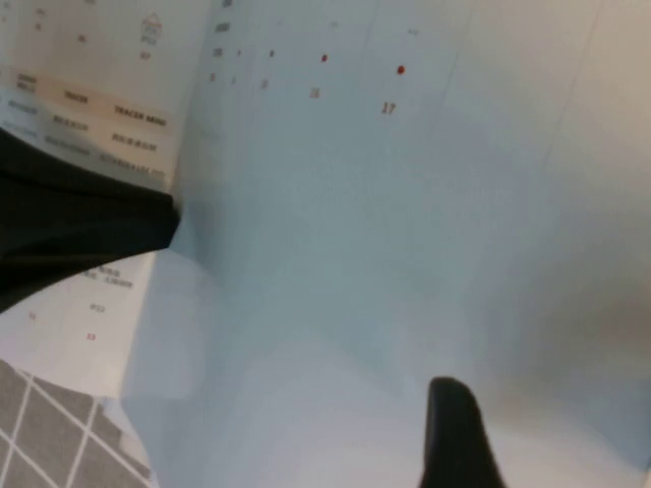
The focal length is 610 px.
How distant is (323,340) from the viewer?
0.210m

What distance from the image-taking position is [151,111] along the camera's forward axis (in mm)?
249

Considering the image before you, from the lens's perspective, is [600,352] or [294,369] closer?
[600,352]

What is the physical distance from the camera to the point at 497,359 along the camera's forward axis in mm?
180

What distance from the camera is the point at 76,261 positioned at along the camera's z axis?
0.224 meters

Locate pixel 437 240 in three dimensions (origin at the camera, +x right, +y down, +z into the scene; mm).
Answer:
(37, -6, 190)

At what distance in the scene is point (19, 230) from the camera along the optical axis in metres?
0.197

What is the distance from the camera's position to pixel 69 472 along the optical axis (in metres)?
0.316

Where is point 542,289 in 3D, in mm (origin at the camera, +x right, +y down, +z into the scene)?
(63, 8, 175)

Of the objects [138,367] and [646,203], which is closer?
[646,203]

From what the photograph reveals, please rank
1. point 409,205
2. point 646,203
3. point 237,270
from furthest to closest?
point 237,270 → point 409,205 → point 646,203

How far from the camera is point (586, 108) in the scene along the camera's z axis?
172 millimetres

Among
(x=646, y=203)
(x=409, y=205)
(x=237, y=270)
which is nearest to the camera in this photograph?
(x=646, y=203)

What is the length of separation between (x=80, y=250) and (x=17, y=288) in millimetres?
24

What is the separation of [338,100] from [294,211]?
4.1 cm

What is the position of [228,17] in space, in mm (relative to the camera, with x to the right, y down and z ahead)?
(-35, -93, 235)

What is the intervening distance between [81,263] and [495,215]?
14.7cm

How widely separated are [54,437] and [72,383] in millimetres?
68

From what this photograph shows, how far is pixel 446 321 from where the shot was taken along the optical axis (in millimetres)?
188

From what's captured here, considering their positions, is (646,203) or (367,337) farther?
(367,337)

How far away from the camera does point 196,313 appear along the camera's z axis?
0.241 meters

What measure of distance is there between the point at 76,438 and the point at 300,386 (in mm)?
159

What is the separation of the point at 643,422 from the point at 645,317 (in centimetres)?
2.8
